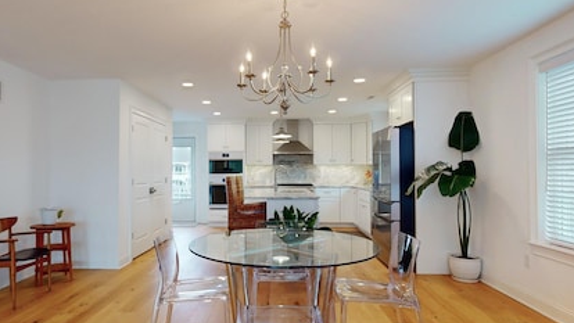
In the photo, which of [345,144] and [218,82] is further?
[345,144]

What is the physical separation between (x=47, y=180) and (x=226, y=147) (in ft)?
12.6

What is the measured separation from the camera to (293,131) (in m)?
7.76

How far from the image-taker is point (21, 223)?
387cm

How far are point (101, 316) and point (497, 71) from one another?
14.1 ft

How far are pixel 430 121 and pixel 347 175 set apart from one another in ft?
12.2

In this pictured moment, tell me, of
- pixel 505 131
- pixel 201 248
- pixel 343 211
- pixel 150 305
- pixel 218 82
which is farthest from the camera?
pixel 343 211

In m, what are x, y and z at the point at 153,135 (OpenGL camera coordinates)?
(-2.08, 0.41, -5.55)

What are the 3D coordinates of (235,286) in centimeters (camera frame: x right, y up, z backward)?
(-35, -82, -240)

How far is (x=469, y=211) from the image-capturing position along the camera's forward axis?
429cm

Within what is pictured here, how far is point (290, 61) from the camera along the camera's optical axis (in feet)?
12.6

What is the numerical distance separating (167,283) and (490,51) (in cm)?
364

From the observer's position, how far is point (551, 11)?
293cm

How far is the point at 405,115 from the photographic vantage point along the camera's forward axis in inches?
186

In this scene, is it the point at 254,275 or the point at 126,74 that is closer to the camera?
the point at 254,275

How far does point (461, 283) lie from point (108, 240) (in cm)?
404

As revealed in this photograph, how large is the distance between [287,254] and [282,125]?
567 cm

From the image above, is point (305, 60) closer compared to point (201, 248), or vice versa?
point (201, 248)

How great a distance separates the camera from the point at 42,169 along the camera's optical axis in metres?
4.24

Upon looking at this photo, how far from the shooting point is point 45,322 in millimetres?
2774

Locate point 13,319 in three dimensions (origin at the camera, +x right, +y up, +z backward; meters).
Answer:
(-2.23, -1.28, -2.80)

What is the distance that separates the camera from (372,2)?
258 centimetres

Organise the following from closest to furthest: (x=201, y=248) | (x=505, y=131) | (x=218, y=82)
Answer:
(x=201, y=248), (x=505, y=131), (x=218, y=82)
